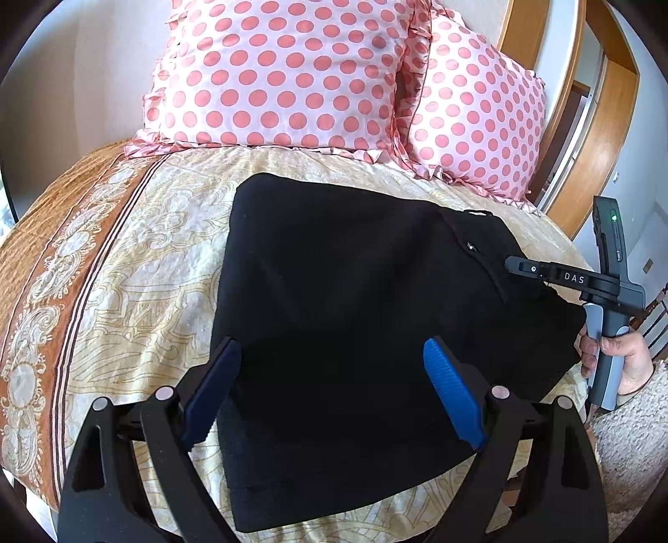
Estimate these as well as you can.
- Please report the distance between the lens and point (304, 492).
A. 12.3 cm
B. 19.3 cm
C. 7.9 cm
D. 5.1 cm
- C
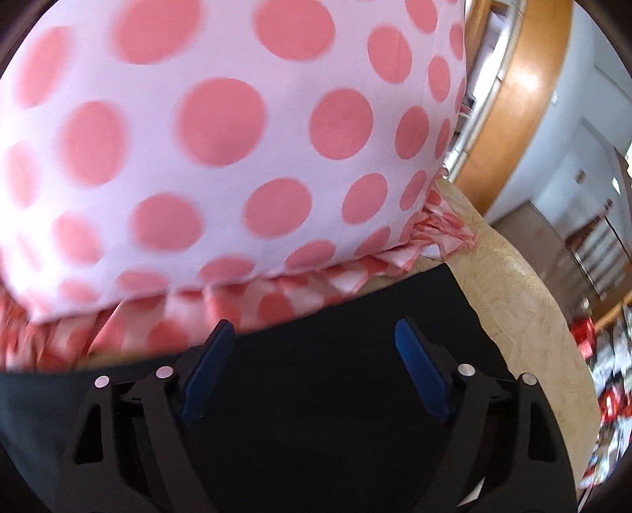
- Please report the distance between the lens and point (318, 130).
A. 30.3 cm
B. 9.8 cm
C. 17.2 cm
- B
